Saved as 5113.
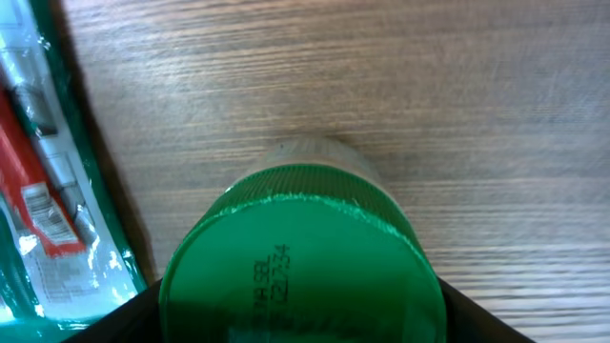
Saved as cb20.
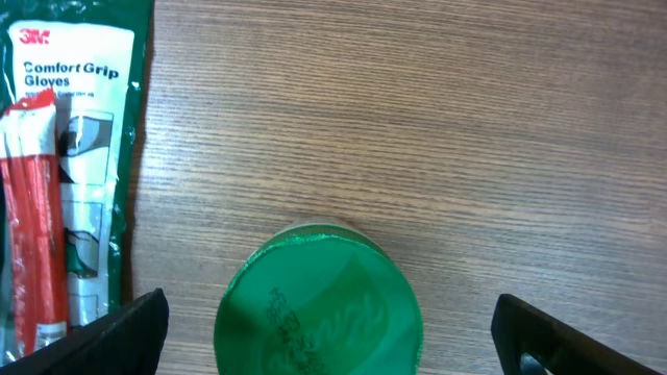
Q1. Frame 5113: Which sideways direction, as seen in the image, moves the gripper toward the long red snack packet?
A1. Left.

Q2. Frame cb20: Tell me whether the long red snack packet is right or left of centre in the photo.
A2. Left.

